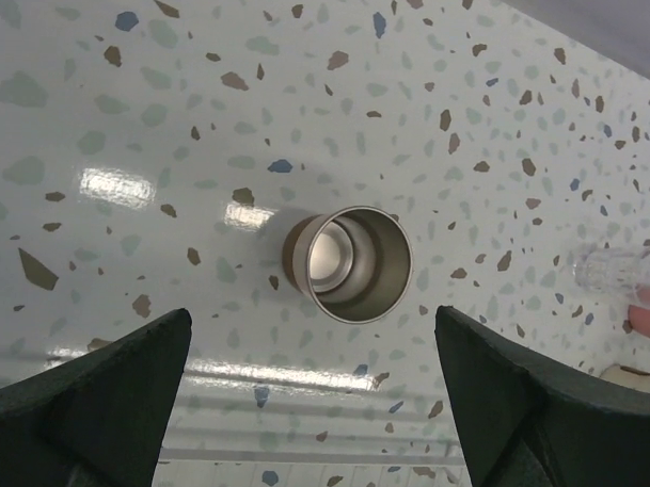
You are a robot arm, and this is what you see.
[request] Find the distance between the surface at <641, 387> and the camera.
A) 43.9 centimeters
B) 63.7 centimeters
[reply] A
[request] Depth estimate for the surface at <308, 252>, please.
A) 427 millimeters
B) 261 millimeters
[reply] B
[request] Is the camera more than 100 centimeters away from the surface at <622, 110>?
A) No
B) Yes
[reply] A
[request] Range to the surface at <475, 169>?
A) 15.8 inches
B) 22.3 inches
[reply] A
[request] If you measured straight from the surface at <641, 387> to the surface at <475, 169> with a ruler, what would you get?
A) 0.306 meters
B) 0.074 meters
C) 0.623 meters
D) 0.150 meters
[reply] A
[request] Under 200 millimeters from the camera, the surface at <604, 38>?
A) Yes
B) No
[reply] B
